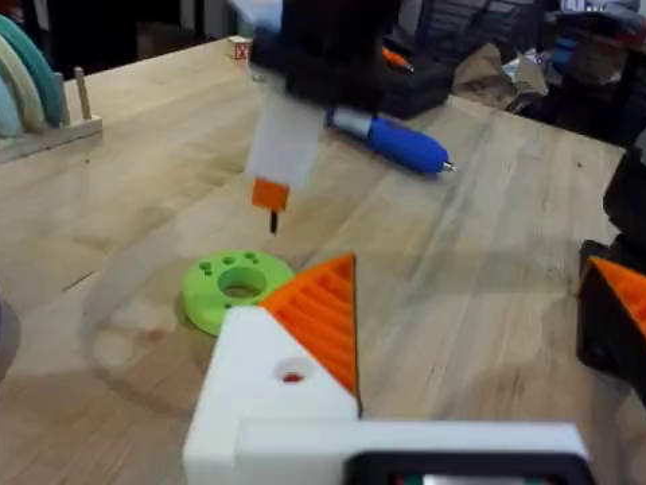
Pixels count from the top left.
[request] Tell me how far it is between point (x=263, y=456) and point (x=582, y=205). I need it in centimeters.
[reply] 63.4 centimeters
[request] Where in the image can you see a blue screwdriver?
[reply] (x=401, y=142)
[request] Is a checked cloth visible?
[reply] no
[request] distance camera the holder seen at (x=206, y=293)
I need it in centimeters.
[reply] 37.4 centimeters
[request] From the camera's point of view, which is nearer: point (x=536, y=332) or point (x=364, y=103)?
[reply] point (x=364, y=103)
